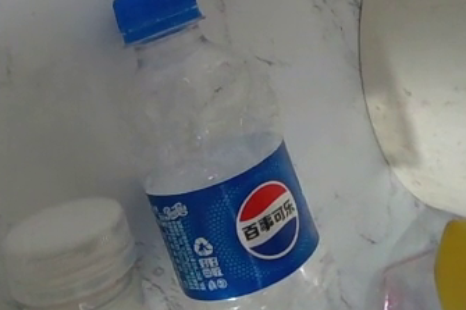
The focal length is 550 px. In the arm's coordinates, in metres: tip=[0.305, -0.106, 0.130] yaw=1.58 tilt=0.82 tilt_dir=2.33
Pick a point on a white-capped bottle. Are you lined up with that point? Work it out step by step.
White-capped bottle: pixel (74, 262)
Where the gripper would land if lowered straight down: (0, 160)
Offset right in the picture ≈ 0.009 m
Offset up in the picture ≈ -0.025 m
Picture right, in the arm's axes = (cos(yaw), sin(yaw)) = (cos(1.58), sin(1.58)) = (-0.009, 1.000)
Picture up, in the arm's axes = (-sin(yaw), cos(yaw)) = (-1.000, -0.009)
Move = offset right · picture right + offset up · picture up = 0.009 · (-0.009, 1.000) + (-0.025) · (-1.000, -0.009) = (0.025, 0.009) m
Goal = tip + move = (0.305, -0.106) + (0.025, 0.009) = (0.330, -0.097) m
Distance to move = √(0.025² + 0.009²) = 0.027 m
Lined up (within 0.02 m)? 0.027 ≥ 0.02, so no
